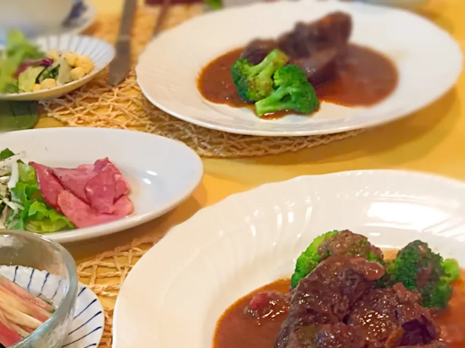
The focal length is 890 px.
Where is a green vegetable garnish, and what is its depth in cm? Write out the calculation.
Position in the image: (424, 273)
Edges: (396, 256), (452, 292)
Size in the image = sqrt((452 - 396)^2 + (292 - 256)^2) = 67 px
True size: about 3.7 cm
Depth = focal length * true size / size in the image = 890 * 3.7 / 67 = 49.1 cm
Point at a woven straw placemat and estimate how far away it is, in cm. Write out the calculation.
Position in the image: (150, 116)
Edges: (48, 100), (354, 134)
Size in the image = sqrt((354 - 48)^2 + (134 - 100)^2) = 308 px
True size: about 25.0 cm
Depth = focal length * true size / size in the image = 890 * 25.0 / 308 = 72.2 cm
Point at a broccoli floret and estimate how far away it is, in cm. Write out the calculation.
Position in the image: (335, 249)
Edges: (296, 262), (369, 243)
Size in the image = sqrt((369 - 296)^2 + (262 - 243)^2) = 75 px
True size: about 4.3 cm
Depth = focal length * true size / size in the image = 890 * 4.3 / 75 = 51.0 cm
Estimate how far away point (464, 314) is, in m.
0.502
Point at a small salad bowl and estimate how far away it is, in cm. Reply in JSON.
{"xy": [47, 47], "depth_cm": 80.0}
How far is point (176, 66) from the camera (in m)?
0.755
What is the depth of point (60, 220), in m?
0.577
